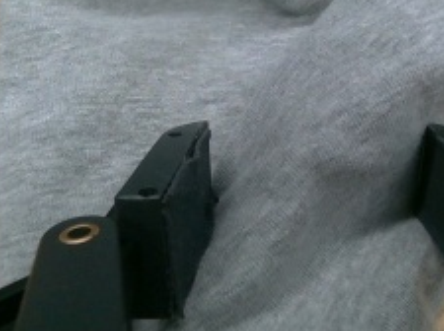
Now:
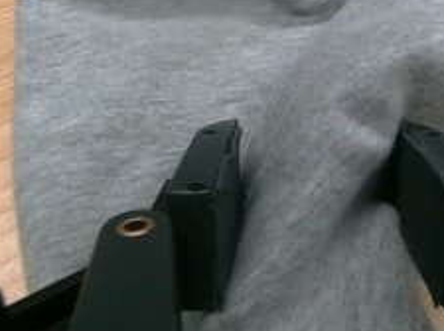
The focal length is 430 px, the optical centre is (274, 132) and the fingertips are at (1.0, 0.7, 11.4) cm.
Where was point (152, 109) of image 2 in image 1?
[128, 107]
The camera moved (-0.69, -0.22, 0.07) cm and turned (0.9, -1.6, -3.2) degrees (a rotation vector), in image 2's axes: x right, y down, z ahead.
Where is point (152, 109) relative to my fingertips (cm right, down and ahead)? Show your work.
Match in image 1: (128, 107)
Lens distortion: small
Corrected for the turn = (128, 107) rotated by (-0.9, 1.6, 3.2) degrees = (143, 106)
Shift in x = 143 - 152 = -9 px, too small to triangulate
Estimated depth ≈ 10.6 cm
Right of the camera = (x - centre x) * depth / focal length = (152 - 274) * 10.6 / 430 = -3.0 cm
Down from the camera = (y - centre y) * depth / focal length = (109 - 132) * 10.6 / 430 = -0.6 cm
Offset = (right, down, depth) - fingertips = (-3.0, -0.6, 10.6) - (1.0, 0.7, 11.4) = (-4.0, -1.3, -0.8) cm
Between the fingers? maybe
